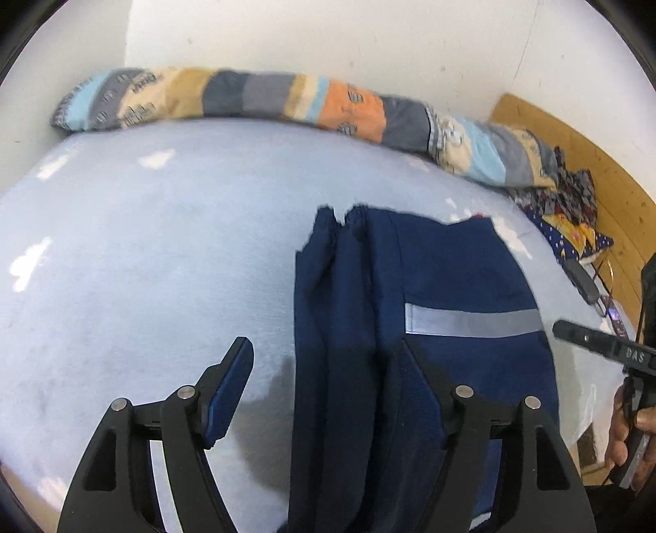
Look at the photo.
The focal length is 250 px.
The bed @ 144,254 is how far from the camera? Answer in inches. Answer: 8.5 in
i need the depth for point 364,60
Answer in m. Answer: 0.807 m
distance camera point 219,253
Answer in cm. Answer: 24.2 cm
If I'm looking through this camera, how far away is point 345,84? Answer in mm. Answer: 573 mm
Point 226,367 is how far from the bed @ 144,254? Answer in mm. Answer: 209 mm
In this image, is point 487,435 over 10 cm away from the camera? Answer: no
